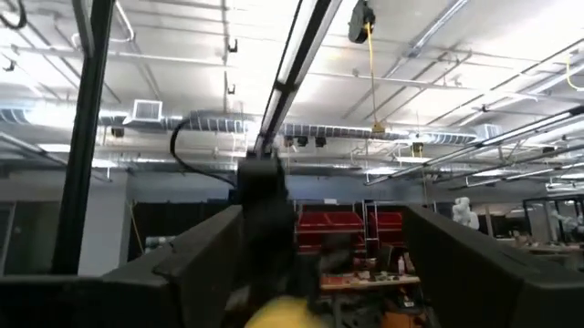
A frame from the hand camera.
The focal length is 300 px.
<question>checking depth order, pixel x=412, y=313 or pixel x=521, y=218 nearer the camera? Tell me briefly.</question>
<answer>Closer: pixel x=412, y=313</answer>
<question>checking depth order, pixel x=265, y=46 or pixel x=41, y=130 nearer the camera? Tell me briefly.</question>
<answer>Closer: pixel x=265, y=46</answer>
<question>checking depth order, pixel x=364, y=274 or pixel x=147, y=202 nearer the camera? Tell me briefly.</question>
<answer>Closer: pixel x=364, y=274</answer>
<question>Give me the depth of pixel x=543, y=148. Give it in cm. Tell me briefly.</question>
<answer>That's 479 cm.</answer>
